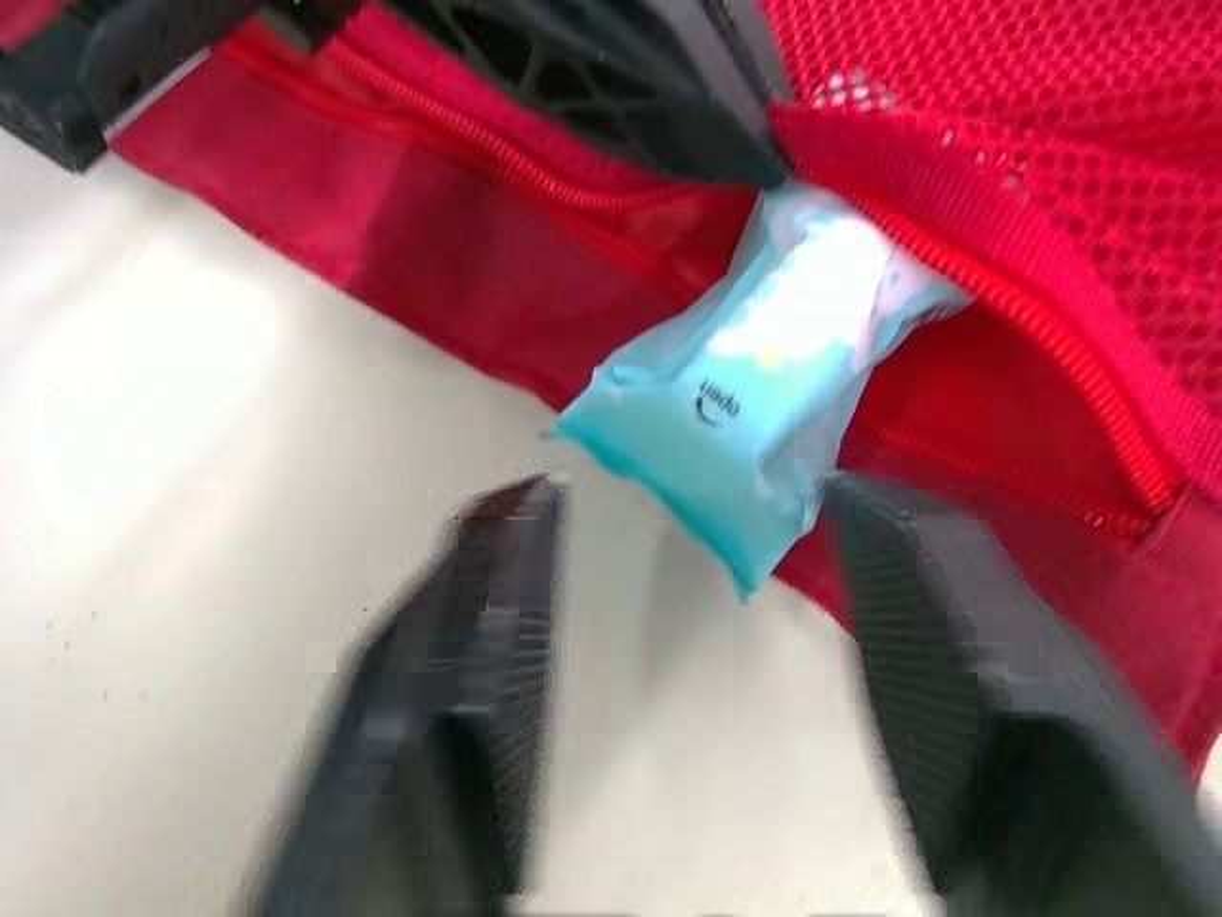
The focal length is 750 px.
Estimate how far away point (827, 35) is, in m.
0.132
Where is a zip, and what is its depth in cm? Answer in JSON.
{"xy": [422, 115], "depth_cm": 16.8}
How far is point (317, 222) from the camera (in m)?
0.168
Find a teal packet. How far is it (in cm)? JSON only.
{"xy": [722, 409], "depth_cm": 10.4}
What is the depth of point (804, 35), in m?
0.133
